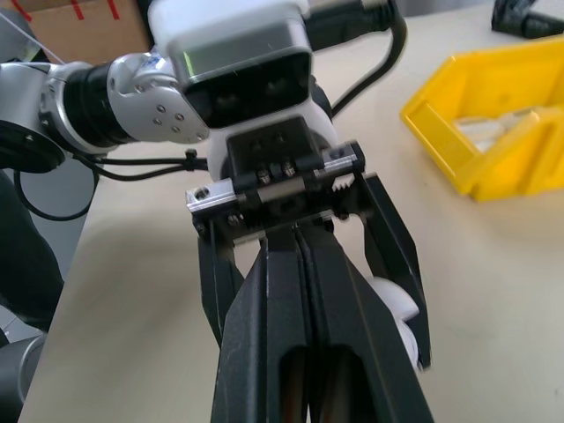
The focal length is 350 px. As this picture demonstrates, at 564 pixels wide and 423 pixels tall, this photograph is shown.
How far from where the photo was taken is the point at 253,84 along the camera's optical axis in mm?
118

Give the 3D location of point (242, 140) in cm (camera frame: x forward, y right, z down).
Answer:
(14.9, -1.4, -3.0)

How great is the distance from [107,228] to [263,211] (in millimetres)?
224

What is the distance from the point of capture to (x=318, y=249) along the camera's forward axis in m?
0.075

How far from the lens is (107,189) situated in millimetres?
353

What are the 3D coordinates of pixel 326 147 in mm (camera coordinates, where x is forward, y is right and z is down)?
(168, 24, -30)

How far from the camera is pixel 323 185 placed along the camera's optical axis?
14.6 centimetres

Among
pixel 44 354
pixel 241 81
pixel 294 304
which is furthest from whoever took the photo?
pixel 44 354

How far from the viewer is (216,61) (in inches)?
4.15

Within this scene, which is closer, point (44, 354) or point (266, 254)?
point (266, 254)

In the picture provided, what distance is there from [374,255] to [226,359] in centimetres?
9.3

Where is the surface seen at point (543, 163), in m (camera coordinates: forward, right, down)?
(0.263, 0.205, -0.036)

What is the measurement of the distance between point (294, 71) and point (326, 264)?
0.245 feet

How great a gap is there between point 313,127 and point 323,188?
1.25 inches

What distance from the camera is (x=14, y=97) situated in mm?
243

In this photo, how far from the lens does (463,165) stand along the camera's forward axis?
0.262 metres

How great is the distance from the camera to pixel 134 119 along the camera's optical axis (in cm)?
23.1

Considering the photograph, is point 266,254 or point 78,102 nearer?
point 266,254

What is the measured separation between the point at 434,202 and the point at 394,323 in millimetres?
249

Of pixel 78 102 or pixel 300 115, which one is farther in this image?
pixel 78 102

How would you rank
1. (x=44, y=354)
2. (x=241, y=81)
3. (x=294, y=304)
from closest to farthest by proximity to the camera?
(x=294, y=304) < (x=241, y=81) < (x=44, y=354)

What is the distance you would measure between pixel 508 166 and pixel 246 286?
26.6 centimetres

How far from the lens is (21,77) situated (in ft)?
0.815
